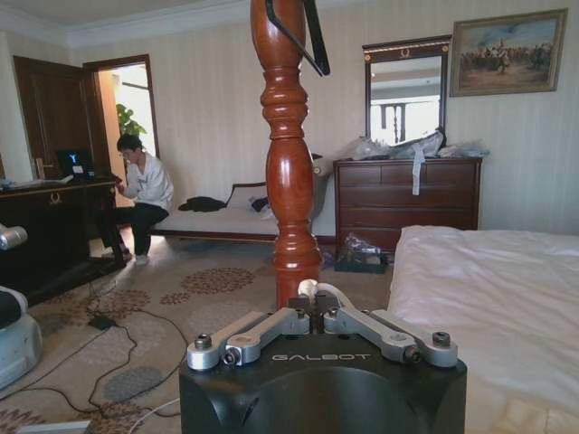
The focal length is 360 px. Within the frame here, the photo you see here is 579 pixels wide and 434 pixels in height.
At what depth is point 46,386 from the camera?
1592 mm

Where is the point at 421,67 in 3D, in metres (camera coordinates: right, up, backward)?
(1.147, 1.369, -3.138)

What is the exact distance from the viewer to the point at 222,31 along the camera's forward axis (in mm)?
3631

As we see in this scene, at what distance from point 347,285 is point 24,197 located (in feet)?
7.51

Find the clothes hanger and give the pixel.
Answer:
(316, 44)

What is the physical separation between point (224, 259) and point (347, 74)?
6.863 ft

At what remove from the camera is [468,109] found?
10.273 feet

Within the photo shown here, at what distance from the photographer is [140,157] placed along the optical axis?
11.043 feet

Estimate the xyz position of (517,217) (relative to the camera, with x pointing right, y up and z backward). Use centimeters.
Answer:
(203.1, 3.9, -318.9)

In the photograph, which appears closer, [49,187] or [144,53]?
[49,187]

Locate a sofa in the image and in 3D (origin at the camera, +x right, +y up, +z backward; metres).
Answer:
(216, 217), at (-0.720, 0.042, -3.437)

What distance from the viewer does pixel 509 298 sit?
87.4 cm

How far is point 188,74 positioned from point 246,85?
2.268ft

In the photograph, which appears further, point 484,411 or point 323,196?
point 323,196

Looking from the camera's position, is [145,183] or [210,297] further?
[145,183]

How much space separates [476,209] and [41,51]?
4.66 m

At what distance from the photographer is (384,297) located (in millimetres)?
2406

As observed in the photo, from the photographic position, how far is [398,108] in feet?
10.70

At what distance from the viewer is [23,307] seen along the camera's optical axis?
1.60m
